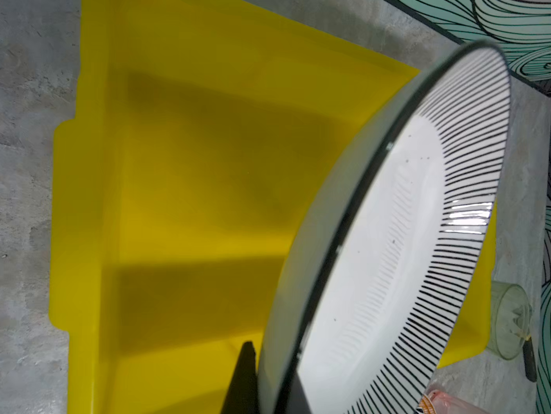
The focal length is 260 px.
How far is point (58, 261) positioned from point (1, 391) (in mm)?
150

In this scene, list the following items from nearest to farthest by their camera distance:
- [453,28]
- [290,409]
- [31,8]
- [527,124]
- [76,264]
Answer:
1. [290,409]
2. [76,264]
3. [31,8]
4. [453,28]
5. [527,124]

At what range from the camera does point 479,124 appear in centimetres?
14.4

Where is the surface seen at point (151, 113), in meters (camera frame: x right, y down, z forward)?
(-0.102, -0.072, 0.210)

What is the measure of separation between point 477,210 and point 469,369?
41.8cm

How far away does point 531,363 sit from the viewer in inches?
21.49

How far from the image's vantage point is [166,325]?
0.721ft

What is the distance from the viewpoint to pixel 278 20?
0.529 ft

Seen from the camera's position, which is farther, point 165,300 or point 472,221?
point 165,300

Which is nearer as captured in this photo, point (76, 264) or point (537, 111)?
point (76, 264)

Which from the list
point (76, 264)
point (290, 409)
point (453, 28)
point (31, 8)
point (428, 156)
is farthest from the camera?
point (453, 28)

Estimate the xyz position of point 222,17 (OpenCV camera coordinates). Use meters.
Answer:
(-0.030, -0.099, 0.145)

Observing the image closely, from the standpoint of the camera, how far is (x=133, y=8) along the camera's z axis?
13.0 centimetres

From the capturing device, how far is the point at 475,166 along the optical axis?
16.6cm

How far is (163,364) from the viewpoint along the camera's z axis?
0.214 metres

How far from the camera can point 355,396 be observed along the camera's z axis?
0.566ft

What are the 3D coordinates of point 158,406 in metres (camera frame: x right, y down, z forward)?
(-0.076, 0.120, 0.168)

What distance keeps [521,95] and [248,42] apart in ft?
1.999

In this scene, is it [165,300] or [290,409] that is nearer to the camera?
[290,409]

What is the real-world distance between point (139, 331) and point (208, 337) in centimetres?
5.9

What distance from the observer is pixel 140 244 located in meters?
0.209

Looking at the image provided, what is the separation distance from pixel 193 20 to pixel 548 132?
29.63 inches

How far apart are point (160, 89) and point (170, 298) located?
163 millimetres
